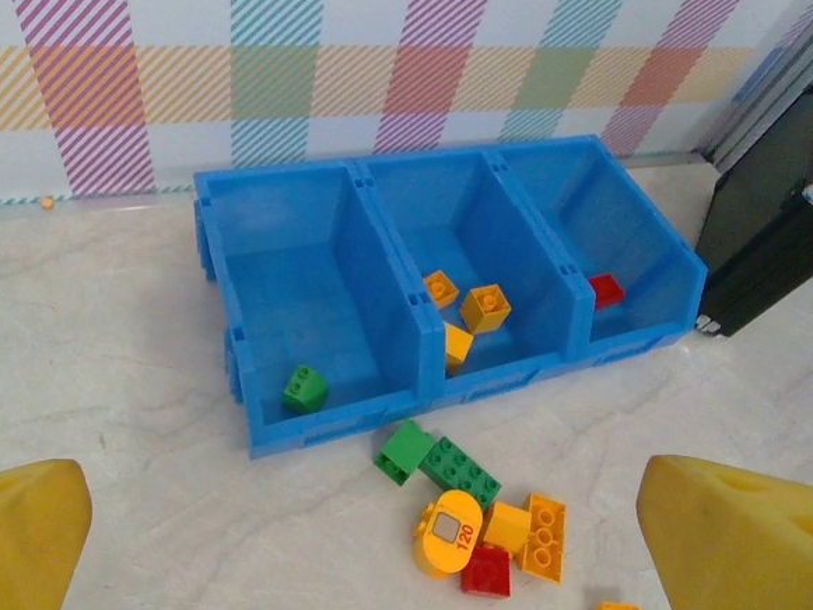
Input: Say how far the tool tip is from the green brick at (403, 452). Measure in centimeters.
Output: 38.0 centimeters
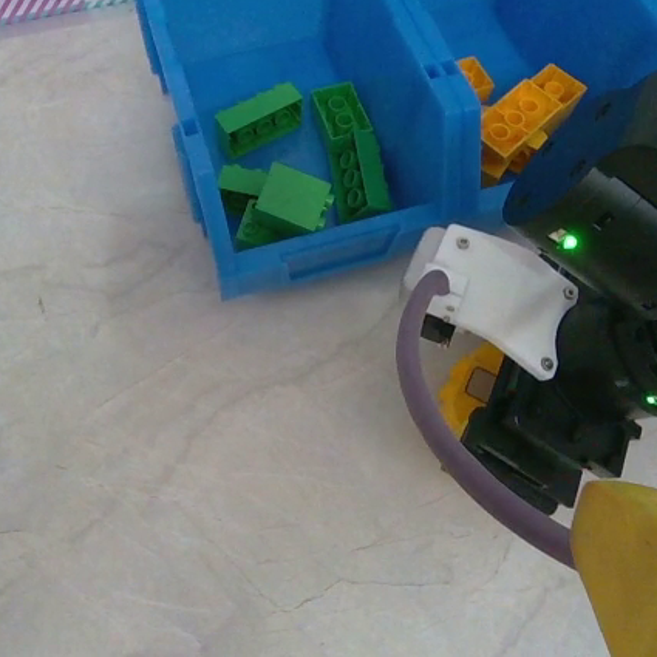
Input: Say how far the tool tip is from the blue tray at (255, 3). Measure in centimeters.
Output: 43.1 centimeters
